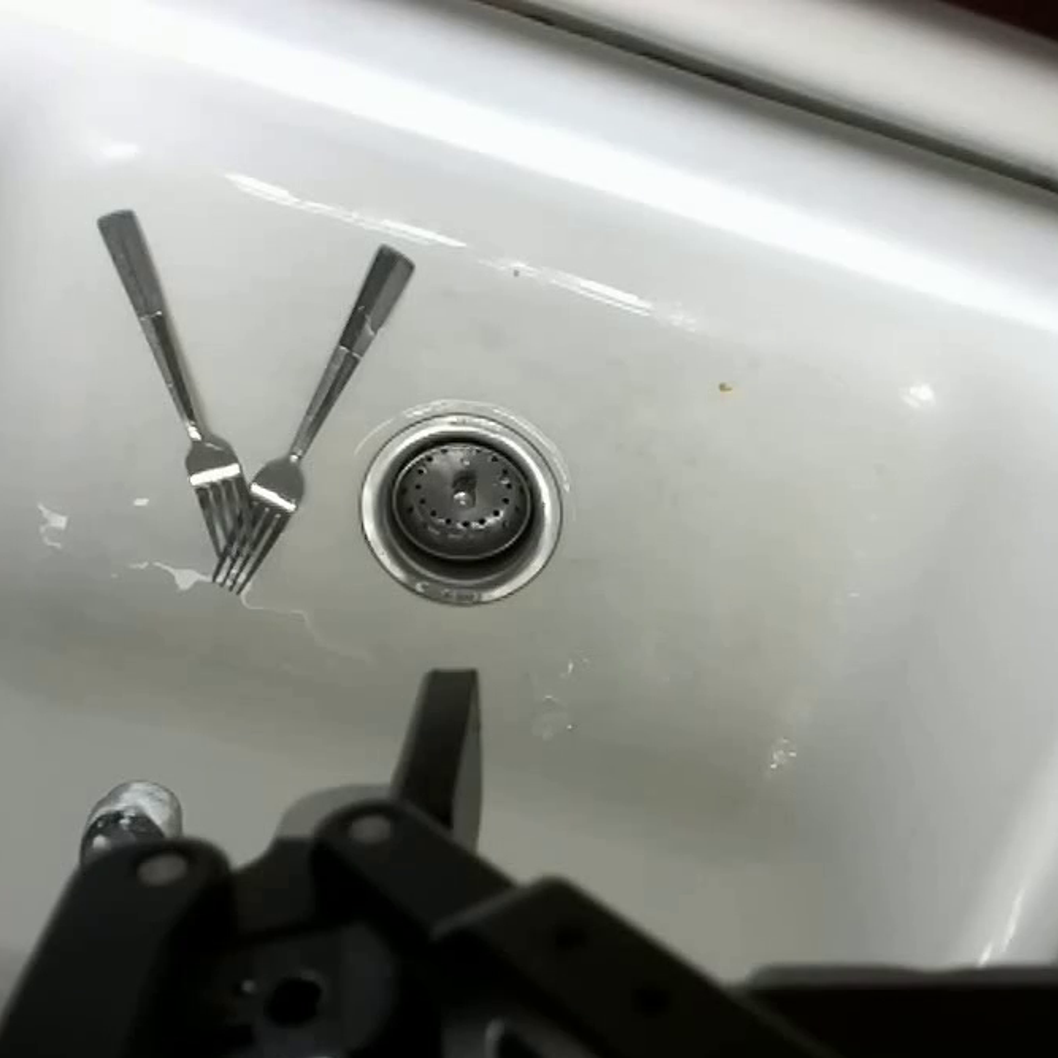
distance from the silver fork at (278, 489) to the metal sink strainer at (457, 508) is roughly 102 mm
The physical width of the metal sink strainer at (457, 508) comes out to 112 mm.
